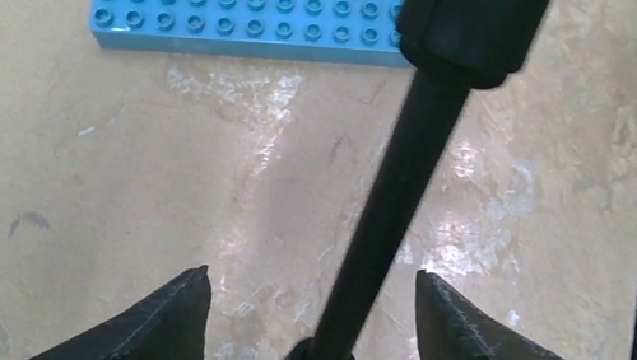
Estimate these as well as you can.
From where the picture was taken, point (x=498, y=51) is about 9.2 centimetres away.
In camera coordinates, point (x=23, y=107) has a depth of 30.3 centimetres.
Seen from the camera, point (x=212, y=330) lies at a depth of 28.3 centimetres.
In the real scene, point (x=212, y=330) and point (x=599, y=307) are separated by 21.6 centimetres, point to point.
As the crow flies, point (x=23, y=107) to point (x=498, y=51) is 28.5 centimetres.
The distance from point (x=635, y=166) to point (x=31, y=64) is 35.7 centimetres.
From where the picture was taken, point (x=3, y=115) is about 30.1 centimetres away.
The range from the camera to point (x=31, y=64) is 30.9 centimetres.
